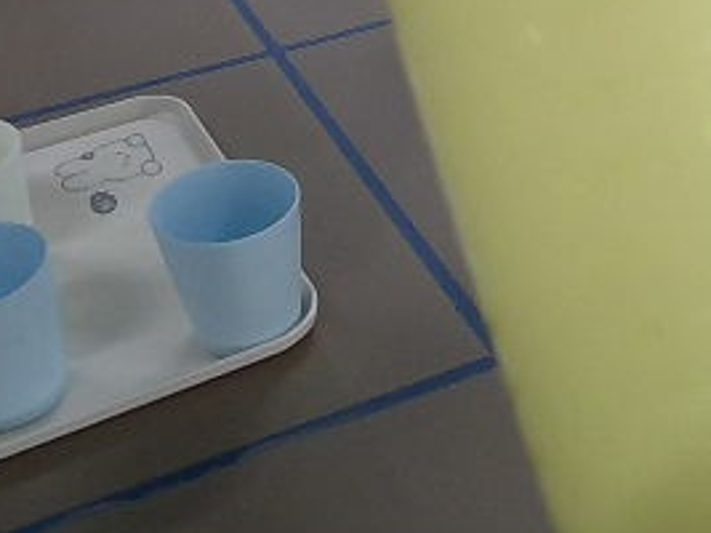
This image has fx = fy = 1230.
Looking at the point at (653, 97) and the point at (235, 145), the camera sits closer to the point at (653, 97).
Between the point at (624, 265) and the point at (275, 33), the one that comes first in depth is the point at (624, 265).
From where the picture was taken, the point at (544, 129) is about 13.5 centimeters away.
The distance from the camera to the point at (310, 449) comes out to 61.2 centimeters.
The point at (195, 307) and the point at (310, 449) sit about 9.8 centimeters from each other.
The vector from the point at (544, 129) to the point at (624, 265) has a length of 1.8 centimeters.
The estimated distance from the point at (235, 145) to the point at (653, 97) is 73.5 centimeters.
